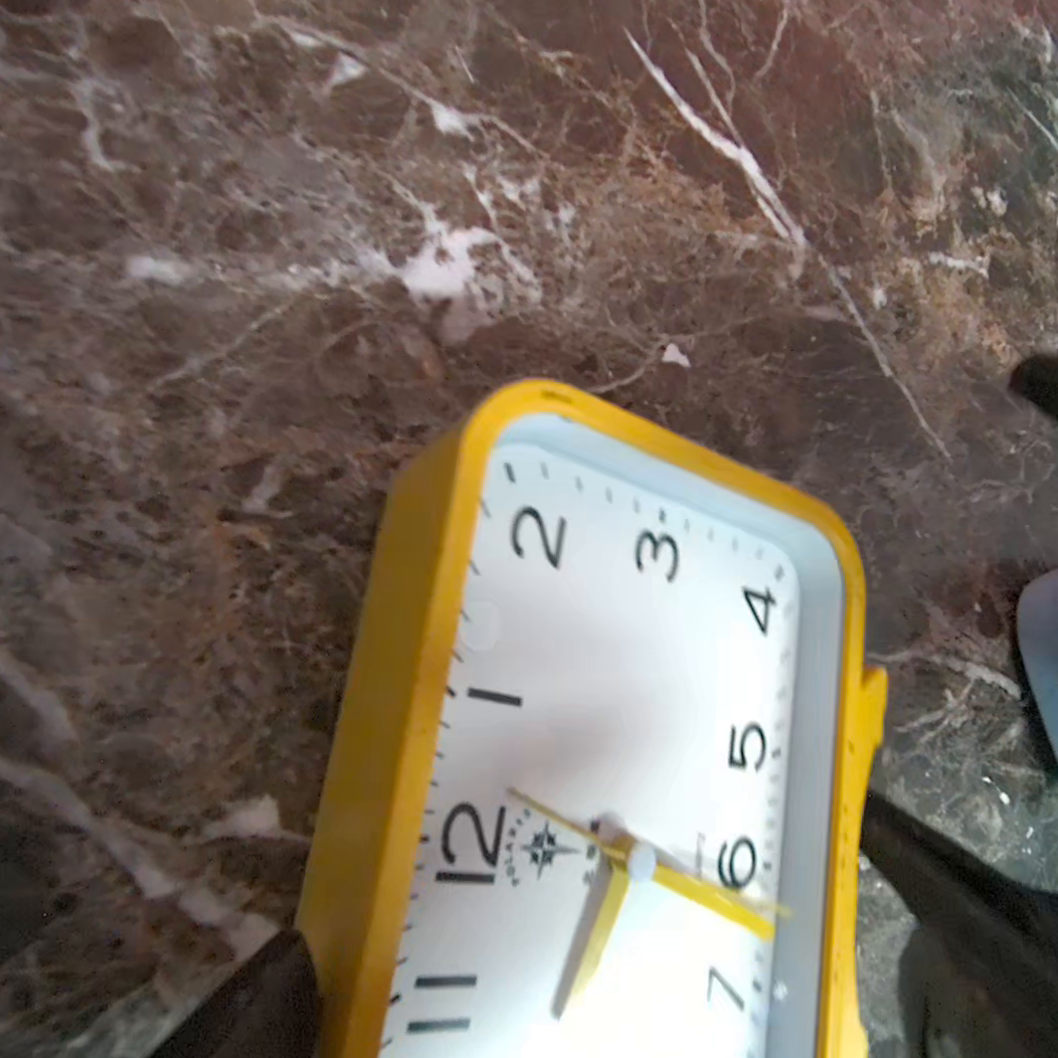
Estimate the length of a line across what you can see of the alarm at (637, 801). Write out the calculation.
Physical span ≈ 10.6 cm
Endpoints: (325, 787), (861, 812)
Span in pixels = √((861 - 325)² + (812 - 787)²) = 537 px
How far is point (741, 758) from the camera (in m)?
0.14
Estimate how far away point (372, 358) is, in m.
0.14
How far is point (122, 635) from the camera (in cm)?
11.2
